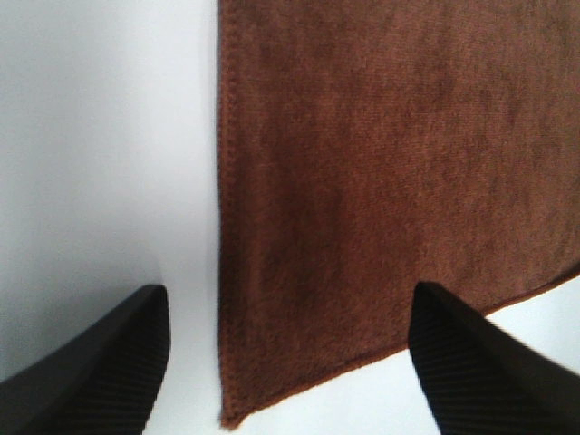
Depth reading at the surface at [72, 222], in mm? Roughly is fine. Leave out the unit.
110
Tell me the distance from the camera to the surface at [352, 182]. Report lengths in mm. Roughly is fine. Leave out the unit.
164
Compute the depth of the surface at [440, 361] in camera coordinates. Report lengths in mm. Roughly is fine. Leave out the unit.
102
